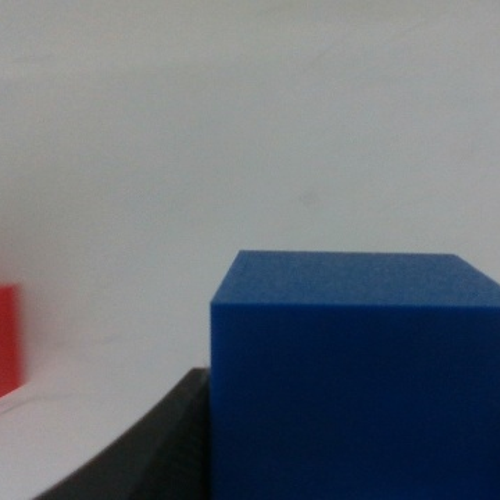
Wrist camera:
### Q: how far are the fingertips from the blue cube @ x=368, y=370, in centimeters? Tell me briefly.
Roughly 2.1 cm.

